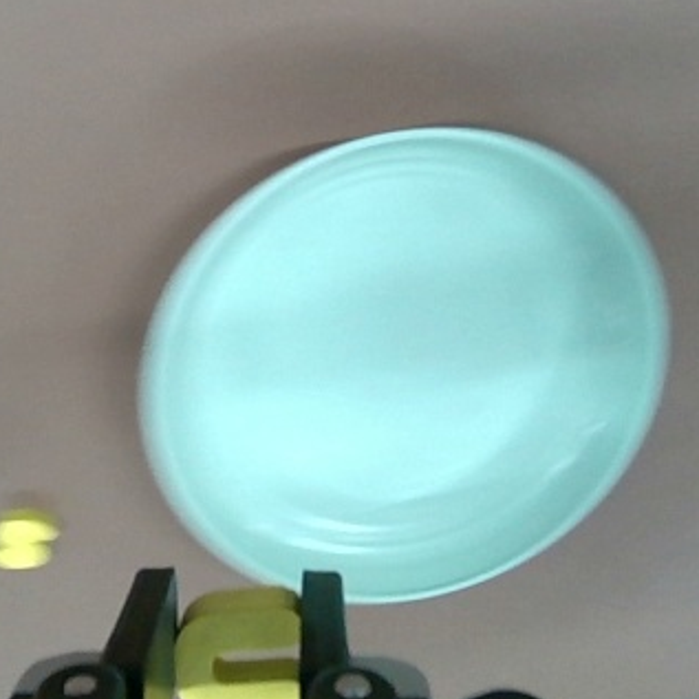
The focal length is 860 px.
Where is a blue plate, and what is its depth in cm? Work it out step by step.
Position in the image: (404, 369)
Endpoints: (144, 364), (664, 364)
Apparent size = 664 - 144 = 520 px
Actual size: about 19.8 cm
Depth = focal length * actual size / apparent size = 860 * 19.8 / 520 = 32.7 cm
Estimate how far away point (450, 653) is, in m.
0.410
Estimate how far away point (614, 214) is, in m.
0.303
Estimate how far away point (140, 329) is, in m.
0.324
